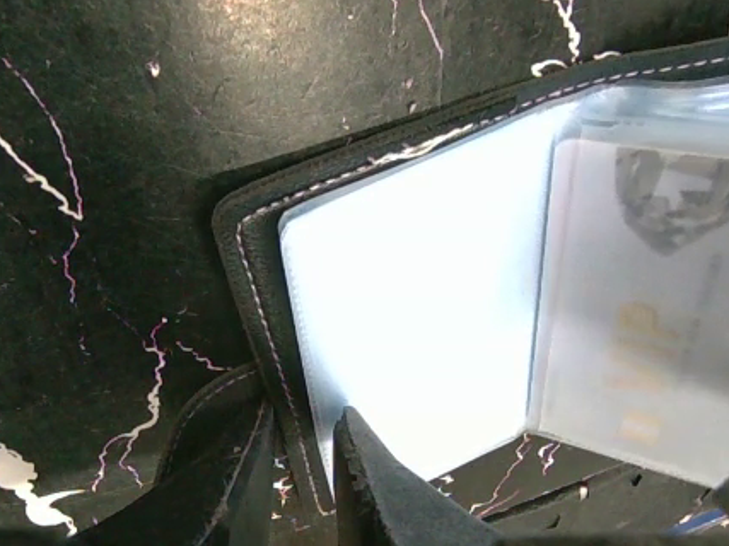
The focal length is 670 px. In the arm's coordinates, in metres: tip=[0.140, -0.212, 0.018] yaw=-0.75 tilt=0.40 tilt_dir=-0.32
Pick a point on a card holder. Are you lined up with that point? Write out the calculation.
Card holder: at (453, 374)
Where the gripper would land: (302, 413)
Gap right in the picture ≈ 0.035 m
Gap up in the picture ≈ 0.005 m
Picture right, in the arm's axes = (cos(yaw), sin(yaw)) = (cos(-0.75), sin(-0.75)) = (0.732, -0.682)
Picture up, in the arm's axes = (-sin(yaw), cos(yaw)) = (0.682, 0.732)
Move = gap right × picture right + gap up × picture up = 0.035 × (0.732, -0.682) + 0.005 × (0.682, 0.732) = (0.029, -0.020) m
New position = tip + move = (0.140, -0.212) + (0.029, -0.020) = (0.169, -0.232) m
Distance to move = √(0.029² + (-0.020)²) = 0.035 m
Lined up (within 0.02 m)? 0.035 ≥ 0.02, so no
